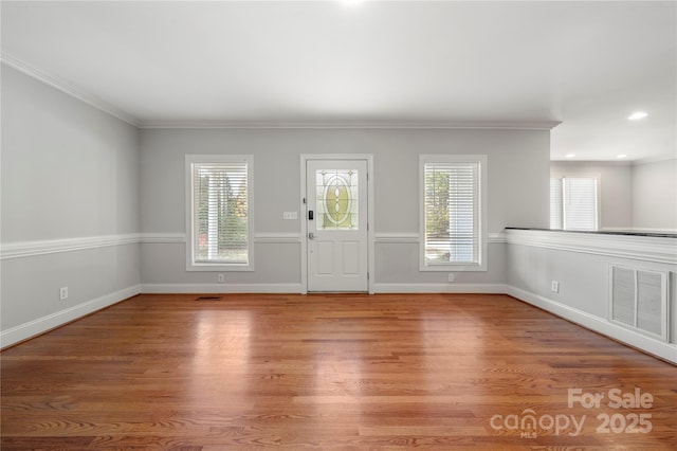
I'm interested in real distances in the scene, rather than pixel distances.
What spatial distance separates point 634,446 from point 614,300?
196cm

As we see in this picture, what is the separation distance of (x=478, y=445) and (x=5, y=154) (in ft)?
14.4

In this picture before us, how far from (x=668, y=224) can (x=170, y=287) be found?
11.1 m

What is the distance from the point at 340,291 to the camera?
16.8 feet

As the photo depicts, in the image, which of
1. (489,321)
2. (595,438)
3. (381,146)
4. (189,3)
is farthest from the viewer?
(381,146)

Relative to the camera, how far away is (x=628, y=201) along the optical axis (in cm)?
844

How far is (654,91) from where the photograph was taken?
3.88 m

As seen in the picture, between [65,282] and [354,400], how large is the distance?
3607 mm

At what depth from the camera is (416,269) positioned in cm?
512

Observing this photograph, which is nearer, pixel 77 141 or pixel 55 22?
pixel 55 22

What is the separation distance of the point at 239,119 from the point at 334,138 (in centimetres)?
145

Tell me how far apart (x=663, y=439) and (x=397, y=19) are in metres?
3.08

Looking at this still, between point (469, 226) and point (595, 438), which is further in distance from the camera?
point (469, 226)

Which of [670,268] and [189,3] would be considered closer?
[189,3]

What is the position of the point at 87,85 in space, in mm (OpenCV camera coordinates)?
(-2820, -1573, 3650)

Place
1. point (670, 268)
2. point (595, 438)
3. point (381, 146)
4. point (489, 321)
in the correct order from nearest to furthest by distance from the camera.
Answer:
point (595, 438), point (670, 268), point (489, 321), point (381, 146)

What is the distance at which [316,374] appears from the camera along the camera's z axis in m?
2.45

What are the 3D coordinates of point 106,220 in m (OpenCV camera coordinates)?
(-3.11, -0.06, 4.36)

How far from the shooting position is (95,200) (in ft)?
13.7

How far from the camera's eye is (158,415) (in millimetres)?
1949

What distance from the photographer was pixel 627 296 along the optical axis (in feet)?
10.0

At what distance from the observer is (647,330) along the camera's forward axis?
9.40ft

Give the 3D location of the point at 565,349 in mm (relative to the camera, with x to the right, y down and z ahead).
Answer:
(2033, 1114, 2914)
